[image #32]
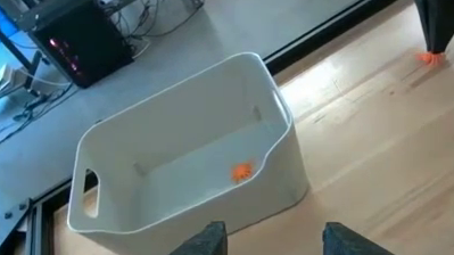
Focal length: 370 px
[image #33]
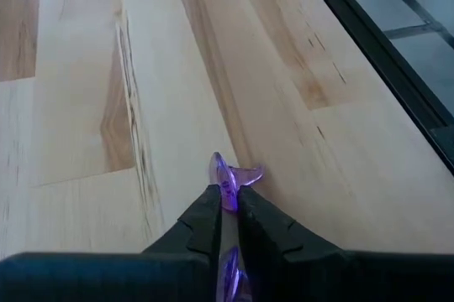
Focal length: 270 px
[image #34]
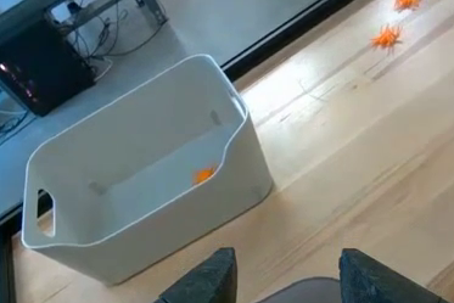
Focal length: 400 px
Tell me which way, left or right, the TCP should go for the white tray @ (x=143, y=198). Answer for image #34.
left
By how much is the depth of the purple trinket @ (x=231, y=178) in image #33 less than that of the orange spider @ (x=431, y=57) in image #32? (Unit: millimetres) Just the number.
254
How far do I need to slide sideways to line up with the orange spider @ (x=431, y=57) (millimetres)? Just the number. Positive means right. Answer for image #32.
177
